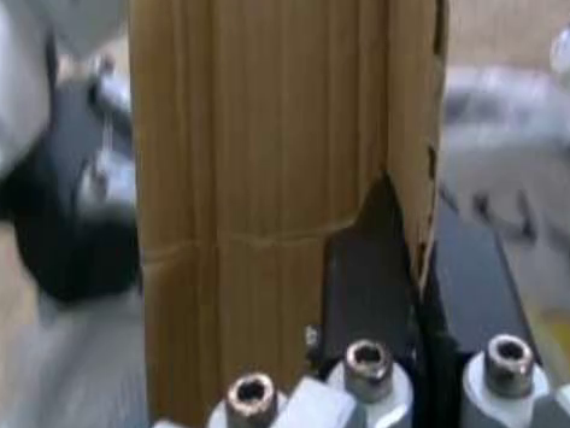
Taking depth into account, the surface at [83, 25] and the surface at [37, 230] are 5.9 centimeters apart.
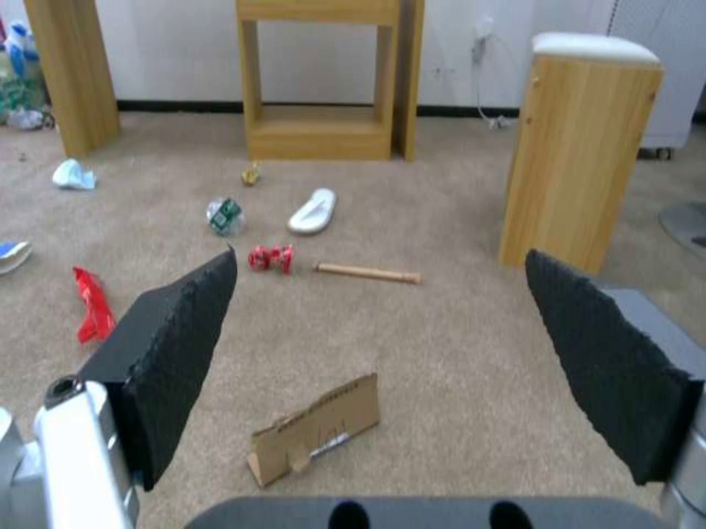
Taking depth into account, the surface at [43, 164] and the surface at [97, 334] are 102.5 centimeters apart.
